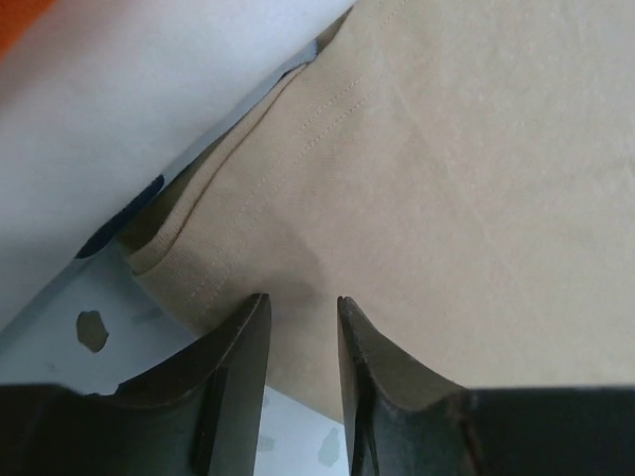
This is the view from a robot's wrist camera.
Which object, the surface at [498, 275] or the surface at [190, 27], has more distance to the camera? As for the surface at [498, 275] and the surface at [190, 27], the farther away is the surface at [498, 275].
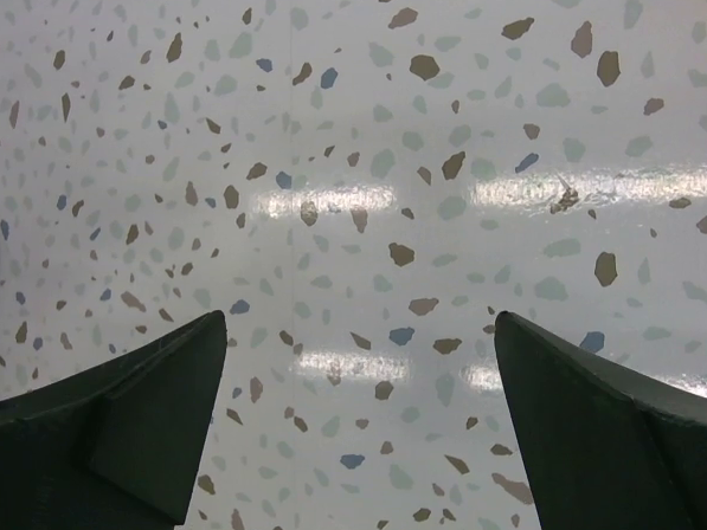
Which object, the surface at [137, 51] or the surface at [628, 305], has more distance to the camera? As for the surface at [137, 51] and the surface at [628, 305], the farther away is the surface at [137, 51].
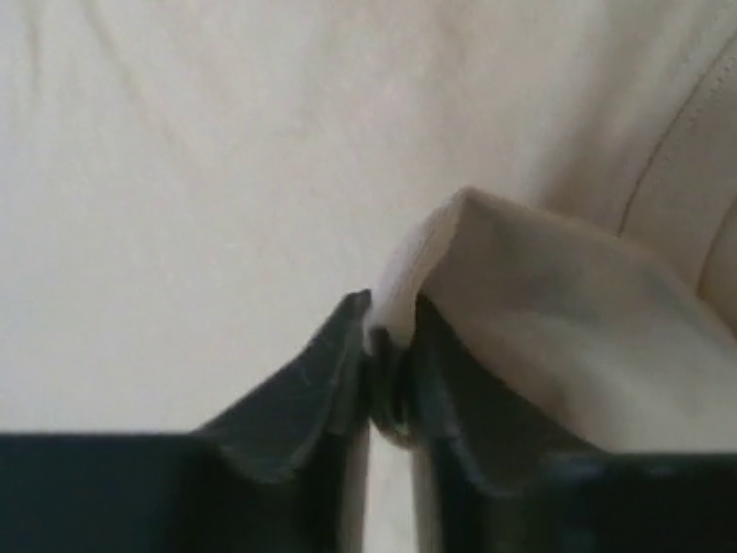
Which object, the surface at [594, 161] or the surface at [81, 14], has more distance to the camera? As for the surface at [594, 161] and the surface at [81, 14], the farther away is the surface at [81, 14].
